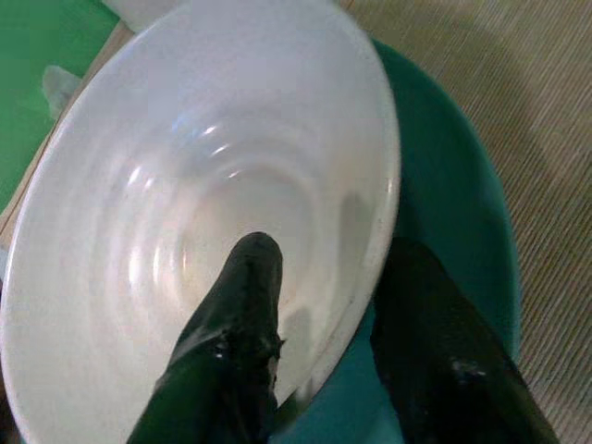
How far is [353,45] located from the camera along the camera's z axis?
98 millimetres

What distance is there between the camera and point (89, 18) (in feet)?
0.940

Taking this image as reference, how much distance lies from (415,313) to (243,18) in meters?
0.110

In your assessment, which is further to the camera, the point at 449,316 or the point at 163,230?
the point at 163,230

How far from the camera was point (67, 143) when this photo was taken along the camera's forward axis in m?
0.153

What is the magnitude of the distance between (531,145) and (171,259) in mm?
143

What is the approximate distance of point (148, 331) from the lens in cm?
15.8

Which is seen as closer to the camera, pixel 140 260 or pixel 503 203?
pixel 503 203

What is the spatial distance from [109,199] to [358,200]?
0.121m

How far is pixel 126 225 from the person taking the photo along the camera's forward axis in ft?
0.564

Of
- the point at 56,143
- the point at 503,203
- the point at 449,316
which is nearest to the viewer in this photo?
the point at 449,316

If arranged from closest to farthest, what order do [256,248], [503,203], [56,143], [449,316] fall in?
1. [449,316]
2. [256,248]
3. [503,203]
4. [56,143]

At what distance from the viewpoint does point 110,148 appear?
0.165 metres

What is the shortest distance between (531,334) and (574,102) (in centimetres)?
7.2

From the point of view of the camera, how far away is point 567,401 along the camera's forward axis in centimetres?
9.4

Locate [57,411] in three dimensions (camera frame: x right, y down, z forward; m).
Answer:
(-0.083, 0.066, 0.129)

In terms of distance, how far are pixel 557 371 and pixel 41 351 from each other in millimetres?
172

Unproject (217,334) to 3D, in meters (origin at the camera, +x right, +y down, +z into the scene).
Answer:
(-0.013, 0.019, 0.063)

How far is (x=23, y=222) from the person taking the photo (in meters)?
0.152

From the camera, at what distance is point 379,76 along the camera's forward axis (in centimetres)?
8.6

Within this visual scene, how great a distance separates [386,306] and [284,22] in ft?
0.303

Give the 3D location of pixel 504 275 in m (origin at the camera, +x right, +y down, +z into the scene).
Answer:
(0.057, 0.015, 0.104)
